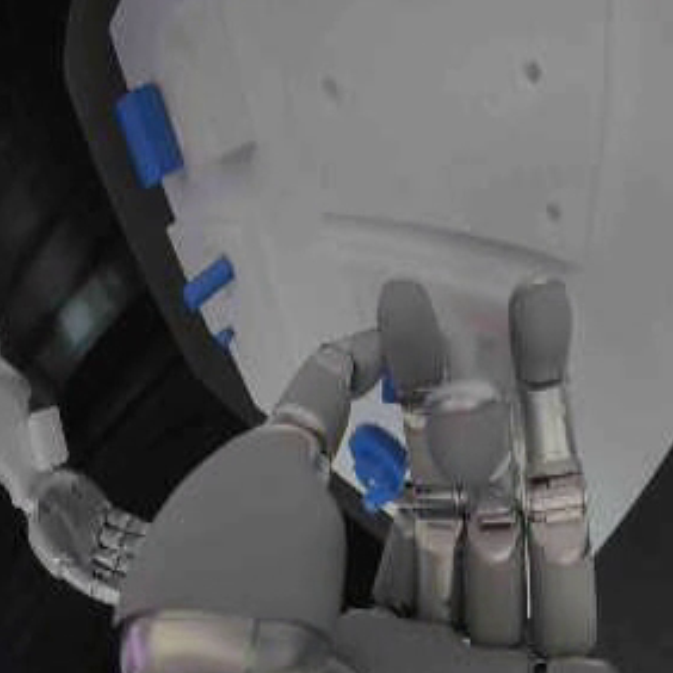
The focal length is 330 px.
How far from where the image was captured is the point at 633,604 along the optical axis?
0.110m

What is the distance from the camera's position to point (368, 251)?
0.480ft

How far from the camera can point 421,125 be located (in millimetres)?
95

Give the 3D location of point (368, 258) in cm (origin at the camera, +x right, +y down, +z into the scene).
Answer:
(1.4, -2.8, 14.8)

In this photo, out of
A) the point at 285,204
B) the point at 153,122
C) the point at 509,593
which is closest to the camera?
the point at 509,593

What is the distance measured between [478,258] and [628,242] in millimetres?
51

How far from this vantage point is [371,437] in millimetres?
216

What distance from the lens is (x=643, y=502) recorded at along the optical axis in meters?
0.091

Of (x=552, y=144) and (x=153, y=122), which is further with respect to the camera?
(x=153, y=122)

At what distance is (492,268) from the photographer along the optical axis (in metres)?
0.106

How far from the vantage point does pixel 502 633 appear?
0.203 ft

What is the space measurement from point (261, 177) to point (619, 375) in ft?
0.602

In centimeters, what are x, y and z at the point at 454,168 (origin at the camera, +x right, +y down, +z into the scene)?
(3.5, -4.3, 9.4)

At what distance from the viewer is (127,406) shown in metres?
1.284

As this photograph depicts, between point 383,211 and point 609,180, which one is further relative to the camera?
point 383,211

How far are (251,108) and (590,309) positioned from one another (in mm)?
165

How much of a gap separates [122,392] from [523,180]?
61.15 inches

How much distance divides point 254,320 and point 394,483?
0.486 feet

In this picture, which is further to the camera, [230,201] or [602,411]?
[230,201]

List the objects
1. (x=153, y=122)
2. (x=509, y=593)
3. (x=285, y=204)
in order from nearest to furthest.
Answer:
(x=509, y=593) → (x=285, y=204) → (x=153, y=122)

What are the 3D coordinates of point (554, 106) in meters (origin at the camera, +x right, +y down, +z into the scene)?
(0.052, -0.050, 0.065)

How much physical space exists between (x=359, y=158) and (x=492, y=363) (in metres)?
0.081

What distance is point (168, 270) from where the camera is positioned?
0.458m
